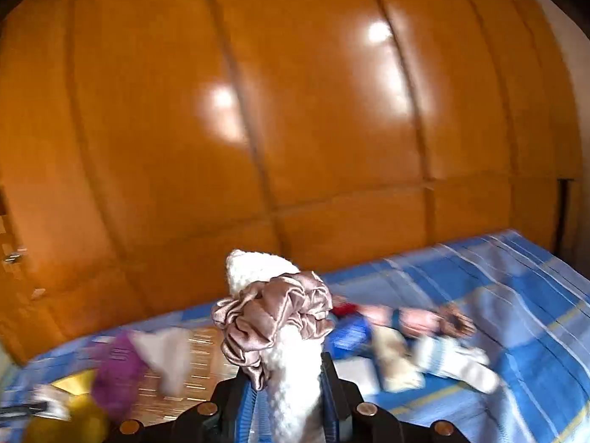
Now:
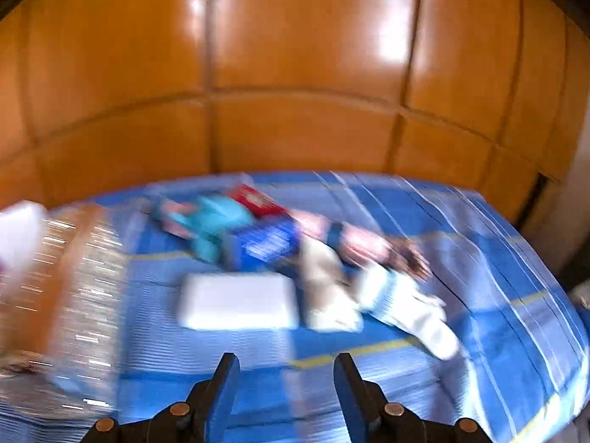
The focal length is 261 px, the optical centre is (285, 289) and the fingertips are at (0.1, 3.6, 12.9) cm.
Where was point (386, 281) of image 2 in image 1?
[436, 347]
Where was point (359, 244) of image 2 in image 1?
[414, 322]
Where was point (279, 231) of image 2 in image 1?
[355, 327]
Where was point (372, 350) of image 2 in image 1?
[432, 398]
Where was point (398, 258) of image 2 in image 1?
[445, 324]
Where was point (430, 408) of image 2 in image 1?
[479, 432]
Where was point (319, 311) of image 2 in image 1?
[392, 378]
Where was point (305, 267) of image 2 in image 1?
[378, 349]
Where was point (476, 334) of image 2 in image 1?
[514, 366]
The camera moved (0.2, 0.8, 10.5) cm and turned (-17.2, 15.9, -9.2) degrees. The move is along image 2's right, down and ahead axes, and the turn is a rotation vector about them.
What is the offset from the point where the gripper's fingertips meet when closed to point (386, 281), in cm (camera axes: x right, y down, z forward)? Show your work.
Same point in image 1: (436, 347)
Lens distortion: too large to triangulate
Depth by eye ~ 21.9 cm
Right of the camera ~ 8.9 cm
Down from the camera ~ -0.7 cm
From the fingertips = (right, down, depth) - fingertips = (8.9, -0.7, 21.9) - (0.1, 3.6, 12.9) = (8.8, -4.3, 9.0) cm
Between the fingers? no
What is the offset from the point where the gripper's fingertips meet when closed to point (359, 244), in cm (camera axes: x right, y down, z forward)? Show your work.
Same point in image 1: (414, 322)
Lens distortion: too large to triangulate
Depth by eye ~ 27.3 cm
Right of the camera ~ 8.0 cm
Down from the camera ~ -4.9 cm
From the fingertips = (right, down, depth) - fingertips = (8.0, -4.9, 27.3) - (0.1, 3.6, 12.9) = (7.9, -8.5, 14.4) cm
Between the fingers? no
